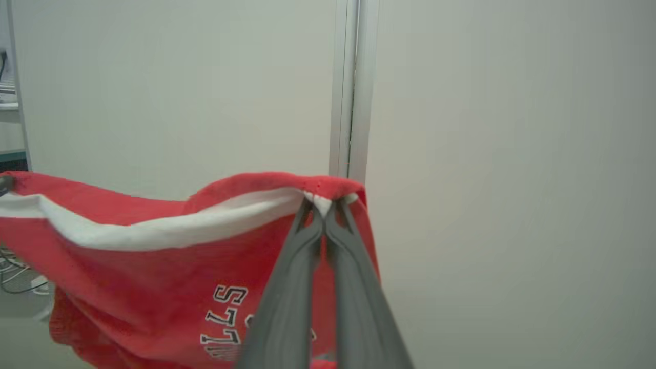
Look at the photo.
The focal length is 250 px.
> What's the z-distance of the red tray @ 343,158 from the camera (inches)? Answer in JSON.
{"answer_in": null}
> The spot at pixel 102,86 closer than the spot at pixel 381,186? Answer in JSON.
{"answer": false}
